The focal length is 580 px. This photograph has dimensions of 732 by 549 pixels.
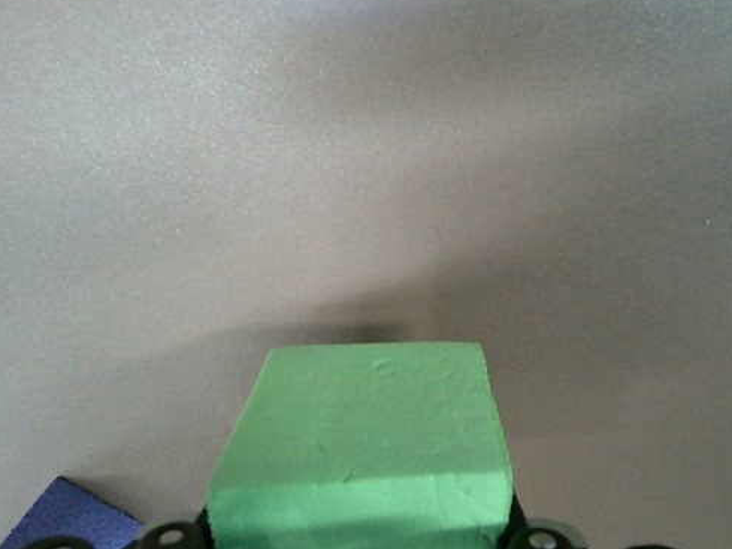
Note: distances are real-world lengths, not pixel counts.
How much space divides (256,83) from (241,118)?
12 mm

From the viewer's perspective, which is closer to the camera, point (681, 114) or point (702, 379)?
point (681, 114)

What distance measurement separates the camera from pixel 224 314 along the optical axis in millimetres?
204

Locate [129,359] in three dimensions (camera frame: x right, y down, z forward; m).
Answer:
(-0.084, 0.031, 0.212)

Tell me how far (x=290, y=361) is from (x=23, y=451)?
5.41 inches

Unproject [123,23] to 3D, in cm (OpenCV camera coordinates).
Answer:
(-7.1, -7.4, 17.5)

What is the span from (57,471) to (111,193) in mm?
115

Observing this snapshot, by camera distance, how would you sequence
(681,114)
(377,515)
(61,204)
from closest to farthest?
(377,515) < (681,114) < (61,204)

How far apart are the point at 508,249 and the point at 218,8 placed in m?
0.115

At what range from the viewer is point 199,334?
0.207 m

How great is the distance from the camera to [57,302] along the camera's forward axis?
0.207 meters

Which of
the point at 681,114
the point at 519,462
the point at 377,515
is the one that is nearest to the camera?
the point at 377,515

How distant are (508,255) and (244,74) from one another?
0.101 m

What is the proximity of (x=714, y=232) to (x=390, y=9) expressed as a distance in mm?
126

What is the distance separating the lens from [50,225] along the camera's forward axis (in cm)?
19.7

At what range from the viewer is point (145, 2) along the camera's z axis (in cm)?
17.3

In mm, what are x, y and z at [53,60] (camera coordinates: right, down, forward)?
(-93, -64, 180)

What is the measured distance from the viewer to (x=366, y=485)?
0.110 meters

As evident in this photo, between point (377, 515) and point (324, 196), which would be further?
point (324, 196)

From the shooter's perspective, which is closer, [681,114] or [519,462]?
[681,114]

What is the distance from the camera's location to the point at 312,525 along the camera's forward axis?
11.2 centimetres

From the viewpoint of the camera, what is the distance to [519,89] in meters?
0.174

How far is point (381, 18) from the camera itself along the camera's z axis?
170 mm
